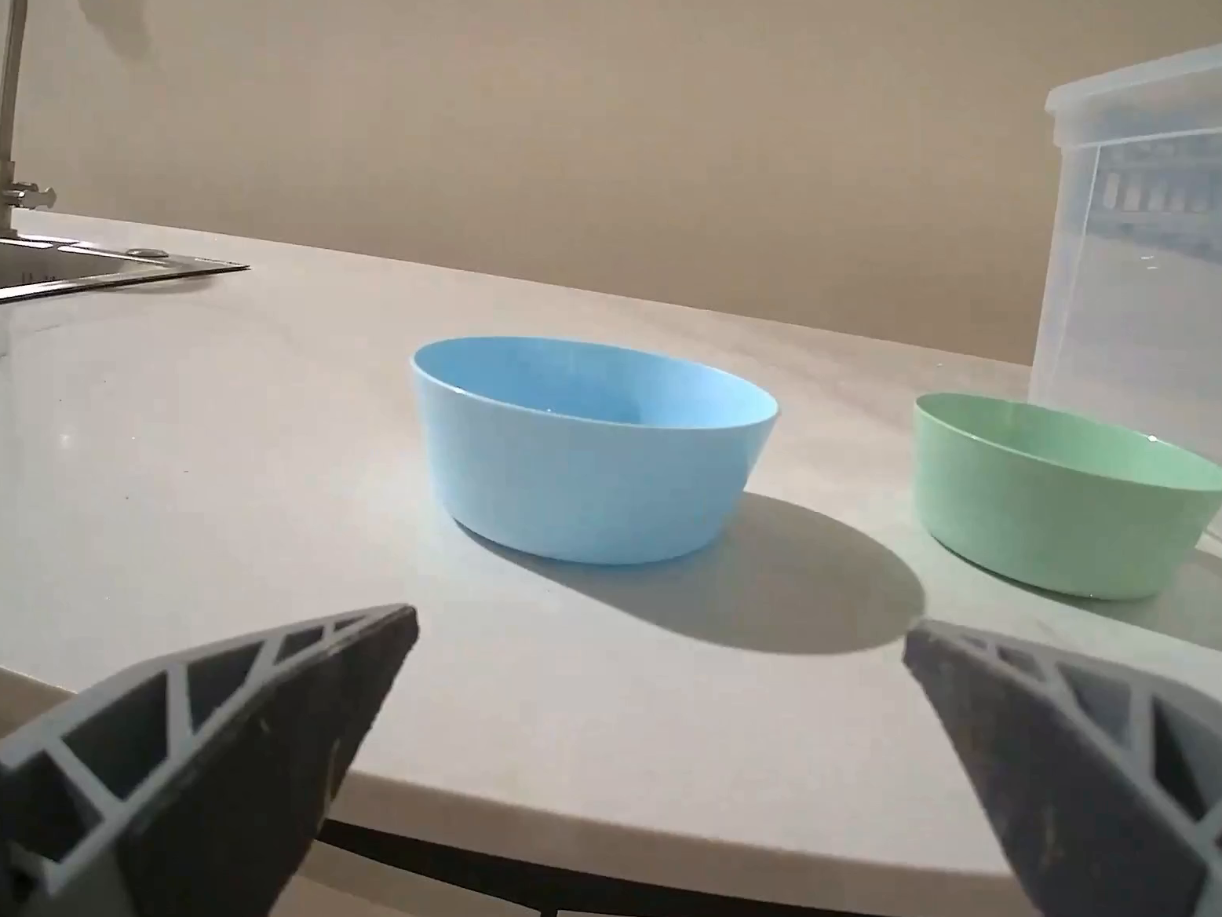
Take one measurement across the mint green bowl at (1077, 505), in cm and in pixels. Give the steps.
Actual size ≈ 9.6 cm
Edge pixels: (916, 460), (1197, 540)
Size in pixels = √((1197 - 916)² + (540 - 460)²) = 292 px
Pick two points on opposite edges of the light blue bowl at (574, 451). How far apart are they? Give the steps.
Actual size ≈ 9.4 cm
Edge pixels: (424, 434), (750, 471)
Size in pixels = √((750 - 424)² + (471 - 434)²) = 328 px
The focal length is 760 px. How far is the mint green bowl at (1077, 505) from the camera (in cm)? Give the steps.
Depth = focal length × actual size / size in pixels = 760 × 9.6 / 292 = 25.0 cm
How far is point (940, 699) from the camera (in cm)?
9.6
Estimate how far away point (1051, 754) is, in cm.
7.6
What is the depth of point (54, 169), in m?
1.148
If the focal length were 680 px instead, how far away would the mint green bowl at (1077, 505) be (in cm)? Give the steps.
Depth = focal length × actual size / size in pixels = 680 × 9.6 / 292 = 22.4 cm
